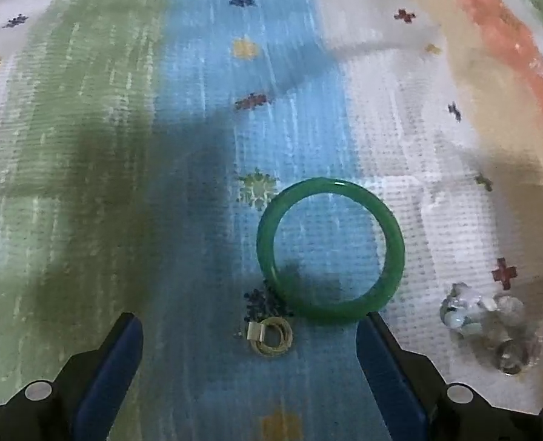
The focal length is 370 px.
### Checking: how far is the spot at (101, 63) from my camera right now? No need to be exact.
Approximately 21 cm.

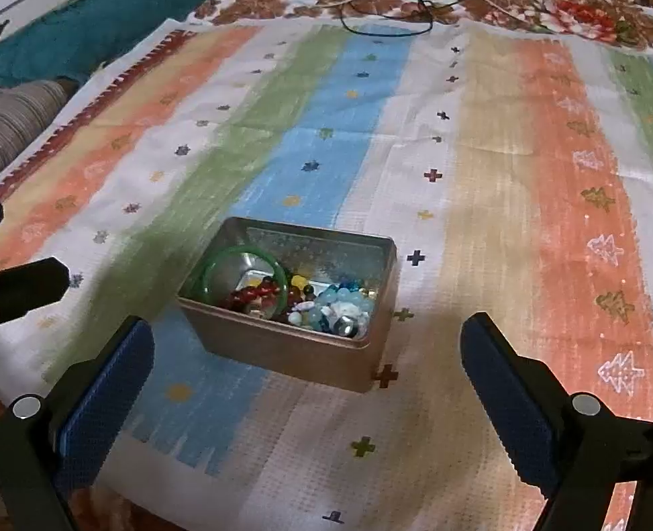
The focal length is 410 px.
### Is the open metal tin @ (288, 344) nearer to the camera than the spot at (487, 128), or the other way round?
The open metal tin @ (288, 344) is the nearer one.

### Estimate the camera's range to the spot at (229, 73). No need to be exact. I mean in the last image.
Looks like 66 cm.

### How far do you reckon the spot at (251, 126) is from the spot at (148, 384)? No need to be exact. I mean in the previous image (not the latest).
It comes to 15 cm.

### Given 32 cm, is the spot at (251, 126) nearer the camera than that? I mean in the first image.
yes

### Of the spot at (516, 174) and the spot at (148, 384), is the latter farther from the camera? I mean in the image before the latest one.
no

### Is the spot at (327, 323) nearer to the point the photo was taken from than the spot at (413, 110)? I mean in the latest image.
yes

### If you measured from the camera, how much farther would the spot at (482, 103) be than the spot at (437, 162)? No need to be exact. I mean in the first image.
The spot at (482, 103) is 4 cm farther back.

